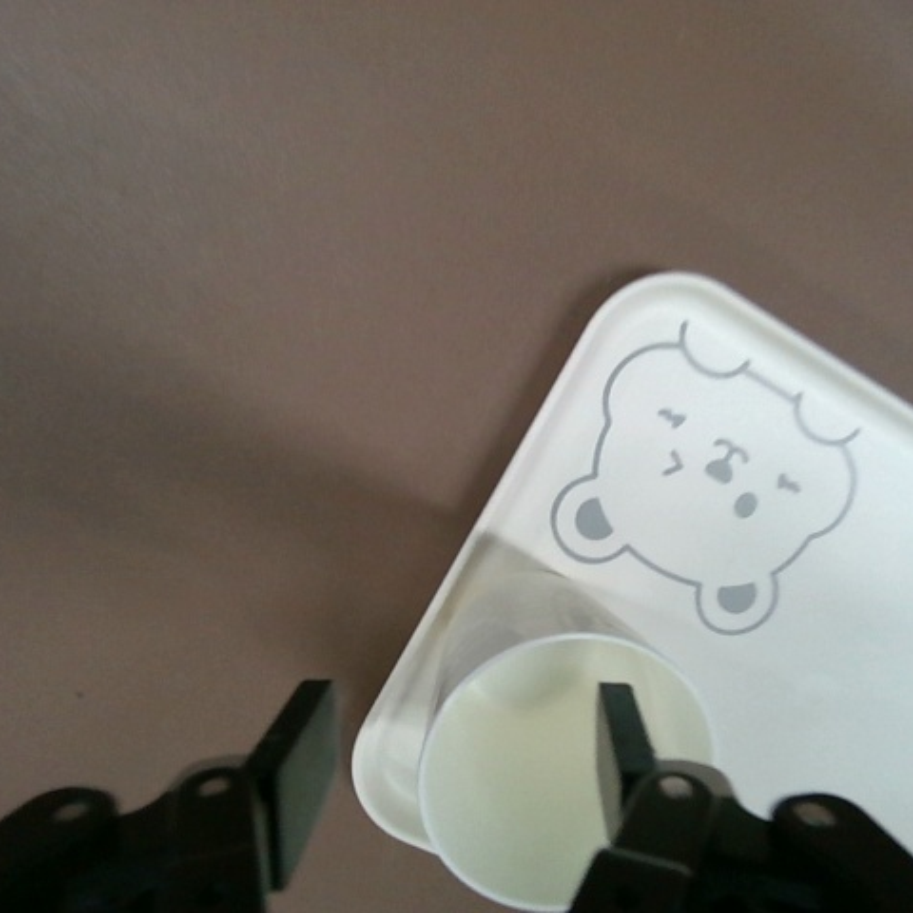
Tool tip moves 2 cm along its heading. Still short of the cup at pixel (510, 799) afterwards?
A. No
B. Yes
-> B.
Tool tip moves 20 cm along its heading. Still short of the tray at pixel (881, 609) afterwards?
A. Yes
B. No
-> B.
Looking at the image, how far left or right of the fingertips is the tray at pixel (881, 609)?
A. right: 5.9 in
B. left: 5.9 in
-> A.
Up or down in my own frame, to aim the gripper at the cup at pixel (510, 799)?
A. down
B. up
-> A.
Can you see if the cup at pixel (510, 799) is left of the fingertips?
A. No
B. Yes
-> A.
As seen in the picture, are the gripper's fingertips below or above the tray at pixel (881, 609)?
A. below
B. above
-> A.
